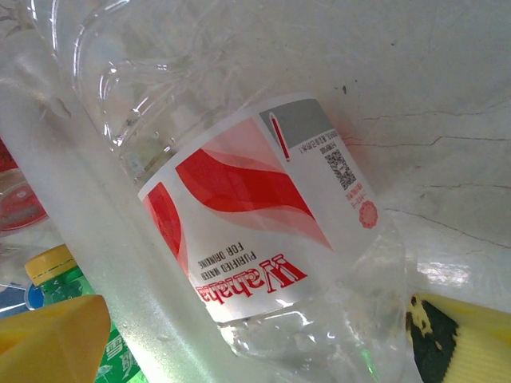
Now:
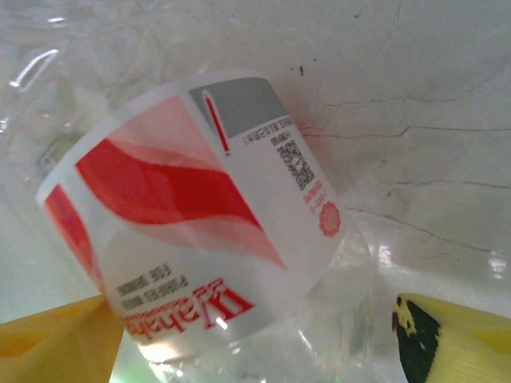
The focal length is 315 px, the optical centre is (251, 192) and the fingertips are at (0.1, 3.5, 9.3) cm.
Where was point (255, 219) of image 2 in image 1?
[308, 210]
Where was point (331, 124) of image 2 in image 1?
[370, 134]
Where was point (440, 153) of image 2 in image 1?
[469, 160]
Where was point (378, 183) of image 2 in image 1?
[412, 186]
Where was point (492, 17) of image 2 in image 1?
out of view
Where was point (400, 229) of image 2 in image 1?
[433, 227]
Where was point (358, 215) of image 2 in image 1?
[395, 215]
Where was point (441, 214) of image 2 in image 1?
[471, 214]
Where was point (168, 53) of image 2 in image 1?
[243, 85]
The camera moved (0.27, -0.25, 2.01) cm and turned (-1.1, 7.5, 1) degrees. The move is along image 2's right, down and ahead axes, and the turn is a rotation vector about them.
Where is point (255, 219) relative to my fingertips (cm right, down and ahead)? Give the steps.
Match in image 1: (308, 210)
Lens distortion: small
Without the rotation = (308, 210) rotated by (1.1, -7.5, -1) degrees = (266, 203)
Disparity in y = 203 - 219 = -16 px
Pixels from centre = 203 - 192 = 11 px
Depth = (focal length × move down - pixels from centre × move ahead) / disparity = (315 × (-0.25) - 11 × 2.01) / (-16) = (-78.75 - 22.11) / (-16) = -100.86 / (-16) = 6.3 cm
Right of the camera = (x - centre x) × depth / focal length = (255 - 251) × 6.3 / 315 = 0.1 cm
Down from the camera = (y - centre y) × depth / focal length = (219 - 192) × 6.3 / 315 = 0.5 cm
From the fingertips = (right, down, depth) - fingertips = (0.1, 0.5, 6.3) - (0.1, 3.5, 9.3) = (0.0, -3.0, -3.0) cm
Would closing now pinch that exact spot? no
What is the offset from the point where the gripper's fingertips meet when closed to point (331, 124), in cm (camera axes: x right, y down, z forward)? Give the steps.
Match in image 1: (370, 134)
Lens distortion: small
Without the rotation = (370, 134) rotated by (1.1, -7.5, -1) degrees = (324, 128)
Disparity in x = 324 - 331 = -7 px, too small to triangulate
Estimated depth ≈ 9.9 cm
Right of the camera = (x - centre x) × depth / focal length = (331 - 251) × 9.9 / 315 = 2.5 cm
Down from the camera = (y - centre y) × depth / focal length = (124 - 192) × 9.9 / 315 = -2.1 cm
From the fingertips = (right, down, depth) - fingertips = (2.5, -2.1, 9.9) - (0.1, 3.5, 9.3) = (2.4, -5.6, 0.6) cm
Would closing now pinch that exact spot? no
